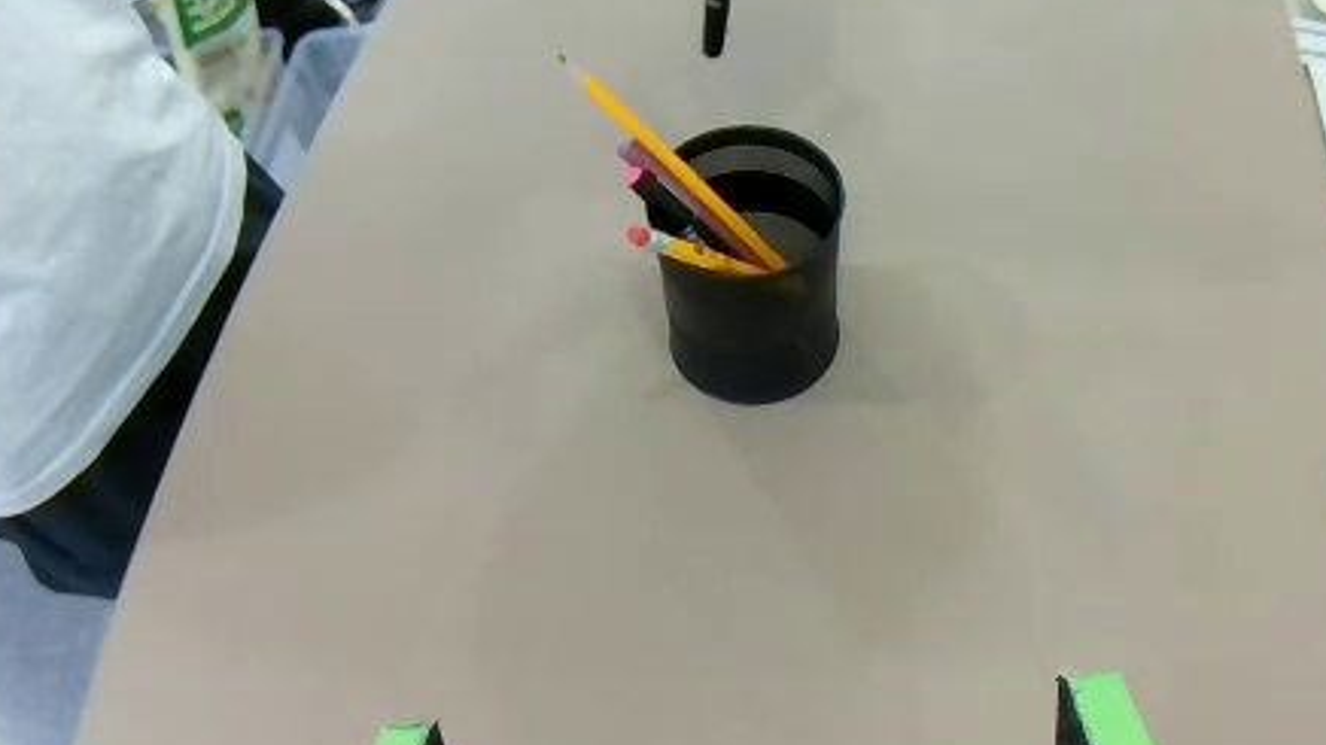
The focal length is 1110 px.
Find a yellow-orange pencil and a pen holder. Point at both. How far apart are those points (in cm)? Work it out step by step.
Yellow-orange pencil: at (664, 244), depth ≈ 45.2 cm
Pen holder: at (752, 339), depth ≈ 47.4 cm
Difference across the image ≈ 5.2 cm
Depth difference = 47.4 - 45.2 = 2.2 cm
Distance = √(difference across the image² + depth difference²) = √(5.2² + 2.2²) = 5.6 cm
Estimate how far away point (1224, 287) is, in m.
0.537
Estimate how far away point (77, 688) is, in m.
1.423
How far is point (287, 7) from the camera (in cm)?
211.9
